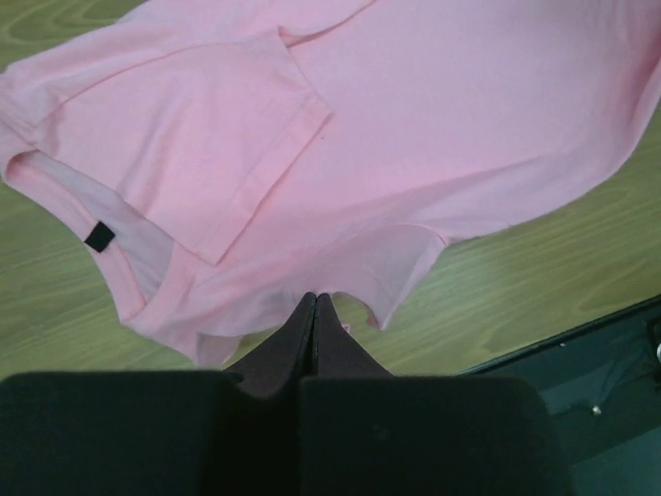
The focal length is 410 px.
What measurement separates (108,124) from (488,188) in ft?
1.08

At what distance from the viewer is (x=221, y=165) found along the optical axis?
1.107ft

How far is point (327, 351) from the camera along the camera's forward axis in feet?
0.30

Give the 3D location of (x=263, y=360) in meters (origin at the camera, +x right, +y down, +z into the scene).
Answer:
(-0.015, 0.023, 0.086)

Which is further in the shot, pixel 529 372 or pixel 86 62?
pixel 529 372

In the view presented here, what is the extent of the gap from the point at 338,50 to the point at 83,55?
20.5cm

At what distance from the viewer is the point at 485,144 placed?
374 millimetres

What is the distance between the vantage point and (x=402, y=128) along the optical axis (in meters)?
0.36

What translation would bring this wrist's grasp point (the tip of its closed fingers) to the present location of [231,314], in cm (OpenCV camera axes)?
(-7.5, 3.1, 17.4)

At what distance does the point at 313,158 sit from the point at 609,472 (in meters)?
0.43

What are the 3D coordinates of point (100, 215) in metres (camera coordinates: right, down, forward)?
(-0.187, -0.030, 0.323)

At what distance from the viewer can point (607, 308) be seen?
40.5cm

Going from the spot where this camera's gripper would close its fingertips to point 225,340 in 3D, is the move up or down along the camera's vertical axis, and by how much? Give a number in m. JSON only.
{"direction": "down", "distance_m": 0.054}

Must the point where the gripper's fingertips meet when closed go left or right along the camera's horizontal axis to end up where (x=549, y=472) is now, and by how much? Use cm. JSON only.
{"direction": "right", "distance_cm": 2.2}

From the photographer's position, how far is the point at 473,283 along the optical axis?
381mm

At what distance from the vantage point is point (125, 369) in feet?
1.11

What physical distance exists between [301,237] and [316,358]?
0.27m

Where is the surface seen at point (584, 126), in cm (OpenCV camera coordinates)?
(24.5, -12.4, 39.1)

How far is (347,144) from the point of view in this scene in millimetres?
354

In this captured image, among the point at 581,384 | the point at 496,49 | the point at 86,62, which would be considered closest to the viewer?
the point at 86,62

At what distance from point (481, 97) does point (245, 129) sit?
218 mm

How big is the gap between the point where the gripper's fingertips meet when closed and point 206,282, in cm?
21.4

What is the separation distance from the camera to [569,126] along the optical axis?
0.39 metres

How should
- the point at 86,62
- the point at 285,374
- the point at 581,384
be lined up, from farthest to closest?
1. the point at 581,384
2. the point at 86,62
3. the point at 285,374

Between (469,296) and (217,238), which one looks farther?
(469,296)

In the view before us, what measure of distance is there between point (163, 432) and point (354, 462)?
15mm

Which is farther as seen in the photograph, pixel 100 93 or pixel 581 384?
pixel 581 384
